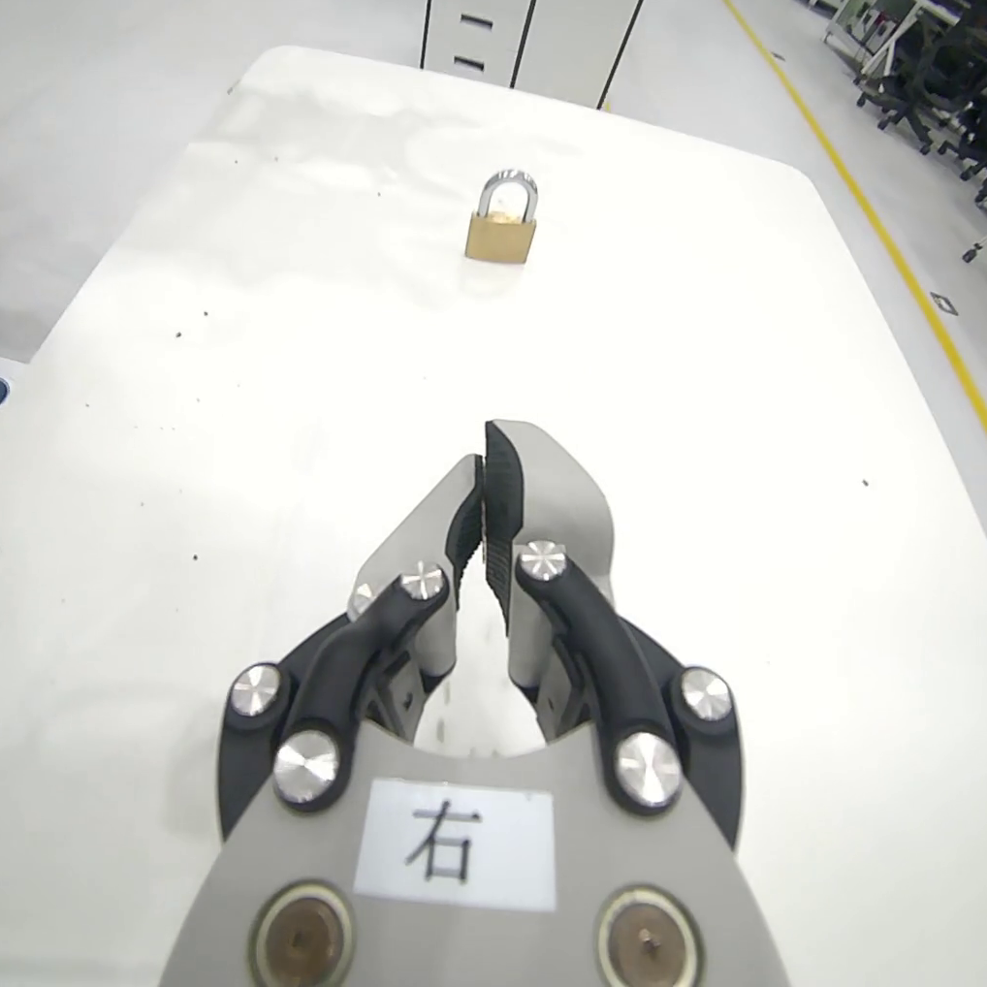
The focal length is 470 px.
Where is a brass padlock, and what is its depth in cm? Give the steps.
Location: (495, 238)
Edges: (476, 211), (534, 221)
Apparent size = √((534 - 476)² + (221 - 211)²) = 59 px
True size ≈ 4.0 cm
Depth = focal length · true size / apparent size = 470 · 4.0 / 59 = 31.9 cm
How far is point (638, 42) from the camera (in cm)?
247.7
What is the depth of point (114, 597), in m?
0.185
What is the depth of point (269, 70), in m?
0.434
